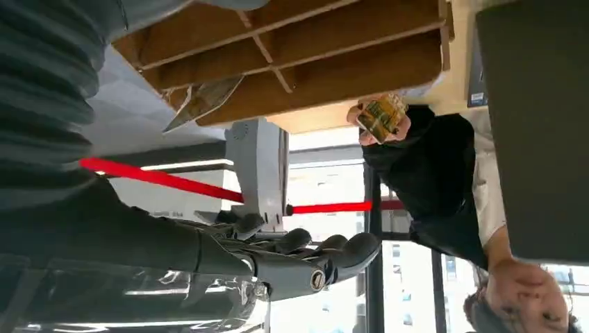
Between the point at (x=283, y=19) and the point at (x=346, y=91), how much farther out is the latter? Use meters.

0.032

Depth estimate for the point at (x=425, y=196), please. Use meters.

0.705

I'd like to know the distance between the point at (x=283, y=19) and the point at (x=332, y=301). Use meters.

3.904

Is the point at (x=381, y=287) less than 2 metres from the camera?

nope

which is deeper the point at (x=332, y=301) or the point at (x=514, y=162)

point at (x=332, y=301)

